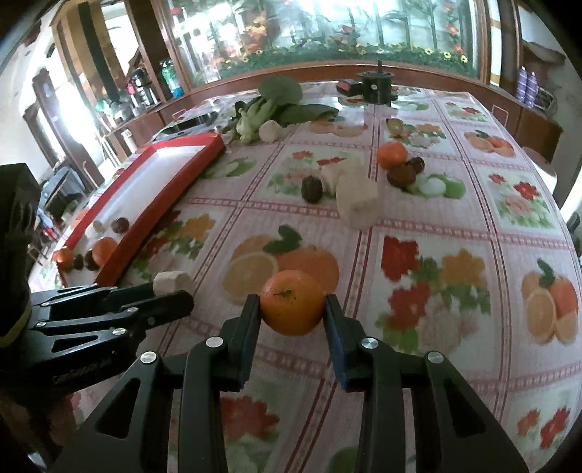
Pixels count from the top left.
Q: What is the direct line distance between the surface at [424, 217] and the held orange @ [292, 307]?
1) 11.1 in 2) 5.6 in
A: 2
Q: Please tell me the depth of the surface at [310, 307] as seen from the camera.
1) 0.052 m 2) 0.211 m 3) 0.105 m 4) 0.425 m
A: 3
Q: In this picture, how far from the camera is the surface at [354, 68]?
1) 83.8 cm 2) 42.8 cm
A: 1
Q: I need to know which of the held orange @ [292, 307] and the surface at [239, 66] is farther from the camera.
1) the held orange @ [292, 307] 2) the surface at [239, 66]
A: 2
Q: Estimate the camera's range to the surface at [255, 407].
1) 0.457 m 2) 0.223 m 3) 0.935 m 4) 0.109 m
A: 4
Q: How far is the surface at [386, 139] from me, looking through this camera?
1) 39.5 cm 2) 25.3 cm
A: 2
